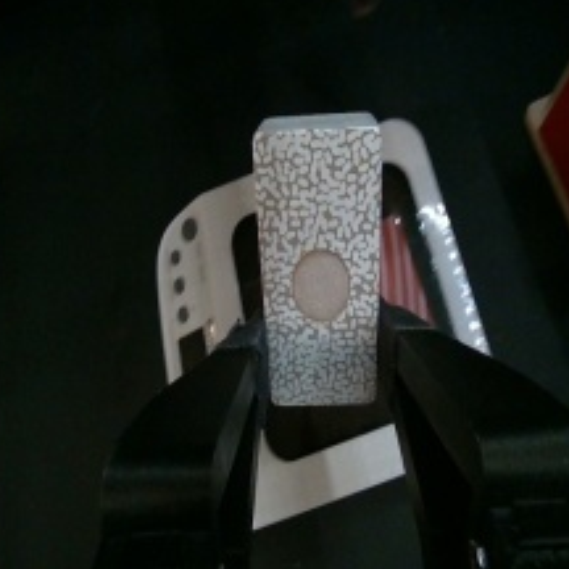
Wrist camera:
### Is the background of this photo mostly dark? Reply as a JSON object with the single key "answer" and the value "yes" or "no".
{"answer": "yes"}

### Between pixel (462,293) and pixel (46,414), what's closest to the camera?
Pixel (462,293).

### camera to the spot near (190,270) distance pls
Give it in centimeters.
27.1 cm.

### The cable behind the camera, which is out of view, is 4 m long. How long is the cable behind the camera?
4 m

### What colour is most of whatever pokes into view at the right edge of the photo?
Red

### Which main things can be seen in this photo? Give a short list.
Black gripper fingers, speckled block, white-framed item with red stripes, red object

